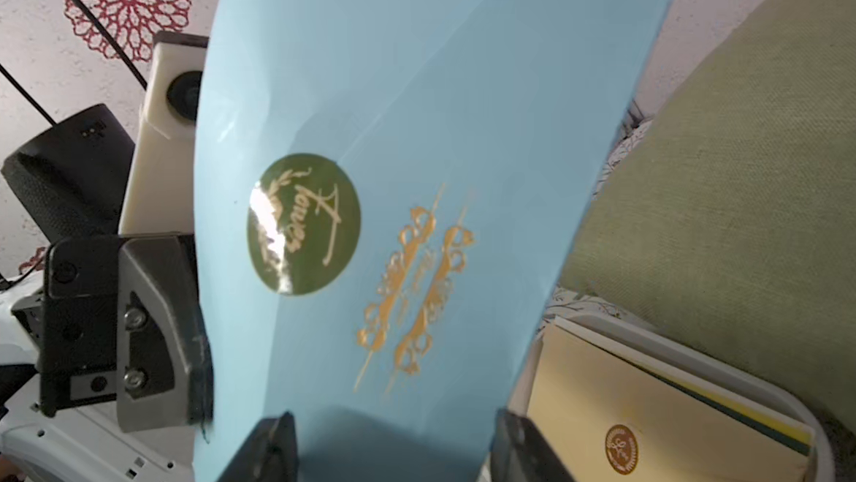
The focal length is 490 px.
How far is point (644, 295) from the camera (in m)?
0.39
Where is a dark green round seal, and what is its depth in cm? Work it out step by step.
Pixel: (304, 225)
Edges: (304, 153), (304, 295)
Apparent span = 295 − 153 = 142 px
Physical span ≈ 2.9 cm
Depth = focal length × physical span / apparent span = 490 × 2.9 / 142 = 10.0 cm
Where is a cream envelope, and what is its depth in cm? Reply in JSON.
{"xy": [662, 467], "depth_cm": 32.0}
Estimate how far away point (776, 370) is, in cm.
28.6
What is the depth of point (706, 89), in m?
0.46
